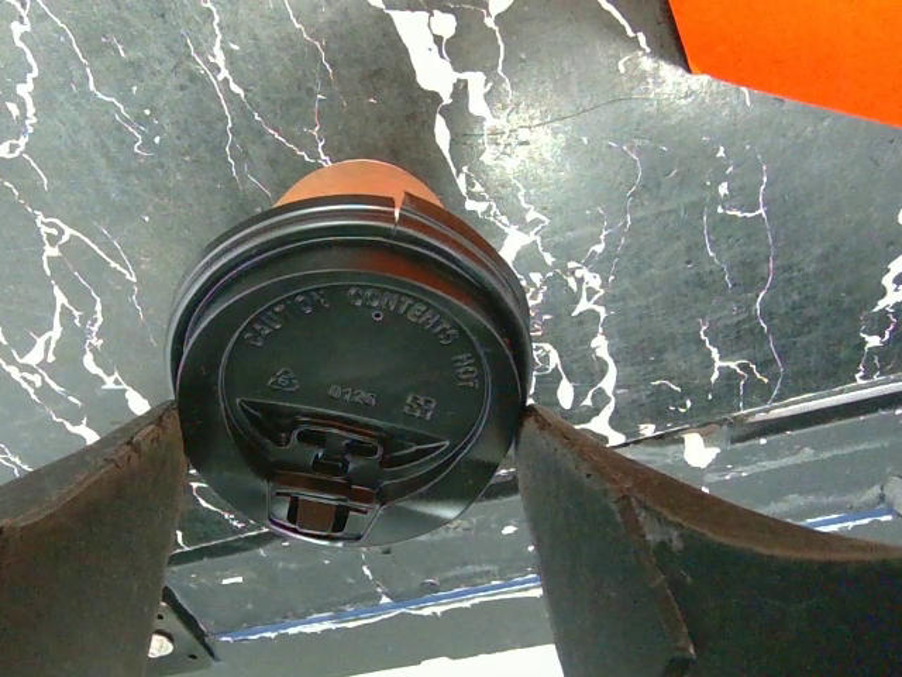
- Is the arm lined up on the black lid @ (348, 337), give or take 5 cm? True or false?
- true
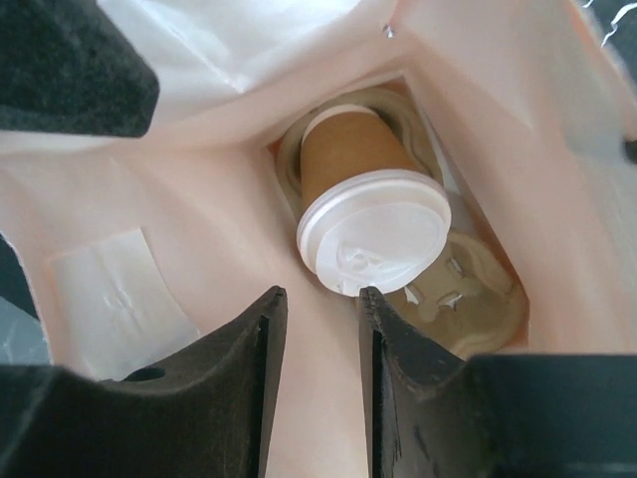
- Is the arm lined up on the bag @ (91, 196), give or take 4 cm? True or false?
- false
